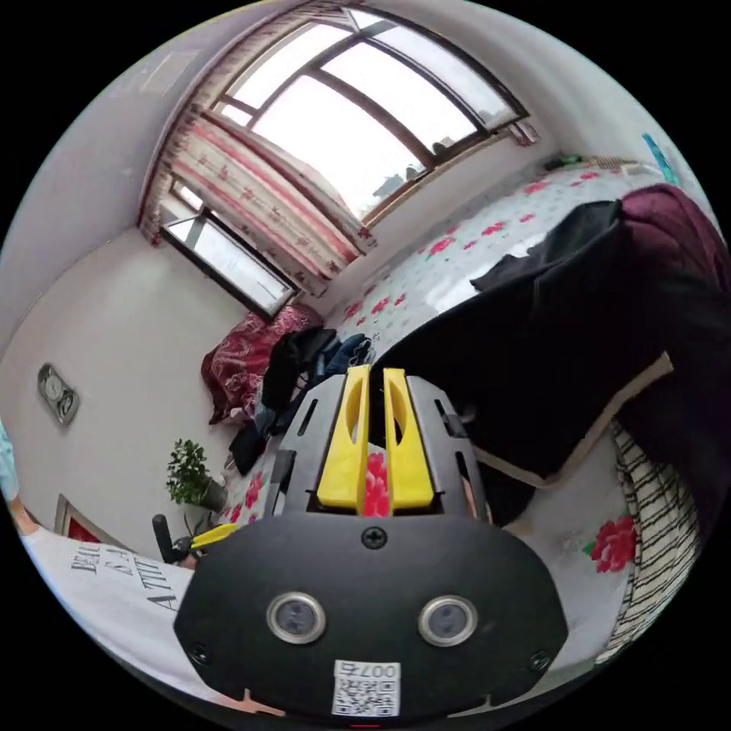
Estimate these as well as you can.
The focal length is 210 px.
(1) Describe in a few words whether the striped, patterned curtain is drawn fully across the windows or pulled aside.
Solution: Pulled aside
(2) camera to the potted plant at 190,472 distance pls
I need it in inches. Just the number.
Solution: 34.1
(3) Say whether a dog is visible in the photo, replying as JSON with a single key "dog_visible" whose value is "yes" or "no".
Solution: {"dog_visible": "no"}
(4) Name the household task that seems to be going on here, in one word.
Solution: Folding
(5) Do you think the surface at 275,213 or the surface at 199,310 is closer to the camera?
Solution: surface at 275,213
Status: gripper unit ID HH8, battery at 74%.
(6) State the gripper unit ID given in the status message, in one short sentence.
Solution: The gripper unit ID is HH8.
